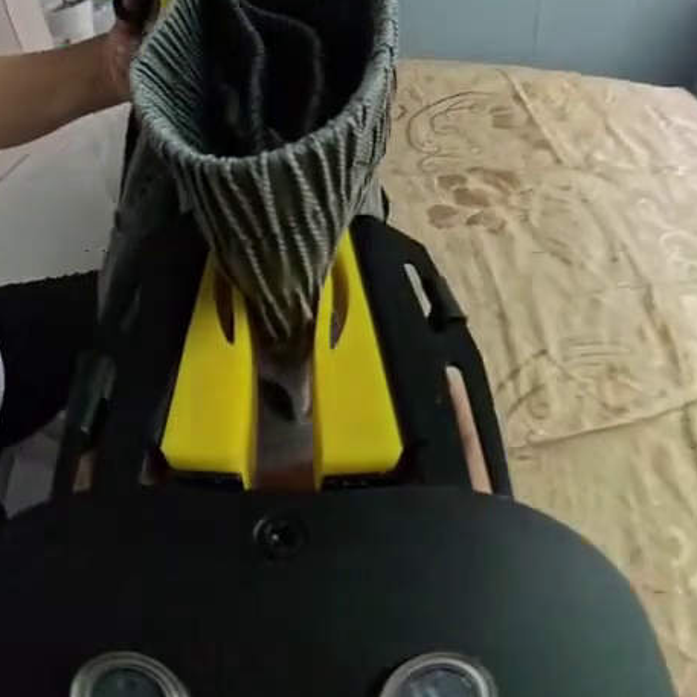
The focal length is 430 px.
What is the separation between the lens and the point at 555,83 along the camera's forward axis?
1.312m

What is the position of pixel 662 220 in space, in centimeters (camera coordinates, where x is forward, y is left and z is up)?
(99.8, -89.1, 28.3)

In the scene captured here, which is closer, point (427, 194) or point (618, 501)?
point (618, 501)

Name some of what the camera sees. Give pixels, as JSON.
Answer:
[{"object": "cuff", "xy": [272, 80]}]

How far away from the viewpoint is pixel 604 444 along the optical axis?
28.97 inches

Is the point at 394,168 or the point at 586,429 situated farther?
the point at 394,168

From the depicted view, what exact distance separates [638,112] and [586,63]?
1045mm

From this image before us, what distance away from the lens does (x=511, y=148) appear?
3.647 ft

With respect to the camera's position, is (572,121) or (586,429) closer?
(586,429)

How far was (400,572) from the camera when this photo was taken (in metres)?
0.053

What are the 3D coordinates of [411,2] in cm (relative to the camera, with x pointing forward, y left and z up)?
(164.0, -37.4, 166.4)

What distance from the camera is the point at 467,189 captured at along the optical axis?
40.42 inches

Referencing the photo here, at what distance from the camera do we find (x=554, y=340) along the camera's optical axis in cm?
83.4

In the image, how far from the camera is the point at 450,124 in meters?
1.166

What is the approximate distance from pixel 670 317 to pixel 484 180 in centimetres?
58.1

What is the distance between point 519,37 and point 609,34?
1.923 feet

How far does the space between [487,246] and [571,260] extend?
0.208 meters

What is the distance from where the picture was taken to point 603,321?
0.853m
